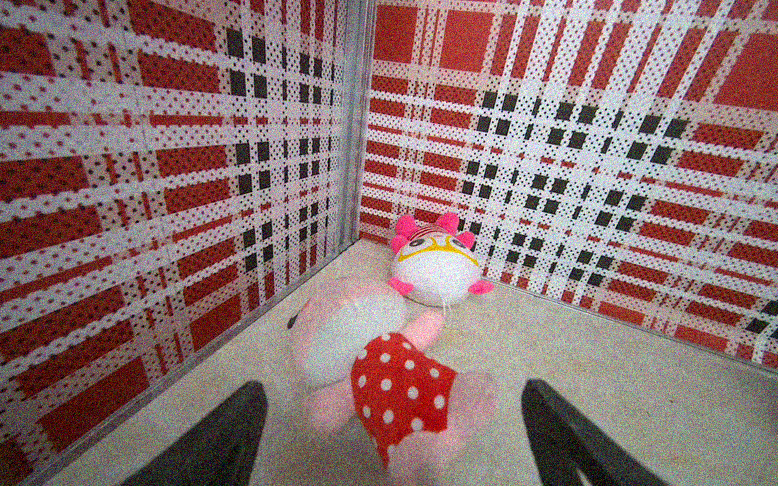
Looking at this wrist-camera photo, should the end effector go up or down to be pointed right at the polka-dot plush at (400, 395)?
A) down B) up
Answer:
A
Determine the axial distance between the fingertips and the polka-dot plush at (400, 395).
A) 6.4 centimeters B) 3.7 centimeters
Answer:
A
